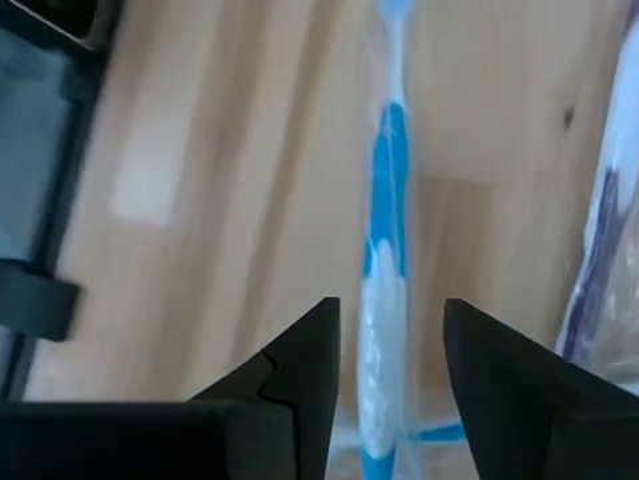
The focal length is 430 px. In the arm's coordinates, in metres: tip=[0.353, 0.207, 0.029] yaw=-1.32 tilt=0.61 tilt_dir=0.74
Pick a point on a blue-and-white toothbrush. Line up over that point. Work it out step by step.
Blue-and-white toothbrush: at (385, 286)
Going straight down, the gripper lands at: (415, 315)
Error right in the picture ≈ -0.008 m
Error up in the picture ≈ 0.008 m
Picture right, in the arm's axes = (cos(yaw), sin(yaw)) = (cos(-1.32), sin(-1.32)) = (0.248, -0.969)
Picture up, in the arm's axes = (-sin(yaw), cos(yaw)) = (0.969, 0.248)
Move = error right × picture right + error up × picture up = -0.008 × (0.248, -0.969) + 0.008 × (0.969, 0.248) = (0.006, 0.010) m
Target = tip + move = (0.353, 0.207) + (0.006, 0.010) = (0.359, 0.217) m
Length of the move = √(0.006² + 0.010²) = 0.012 m
Lined up already (within 0.02 m)? 0.012 < 0.02, so yes
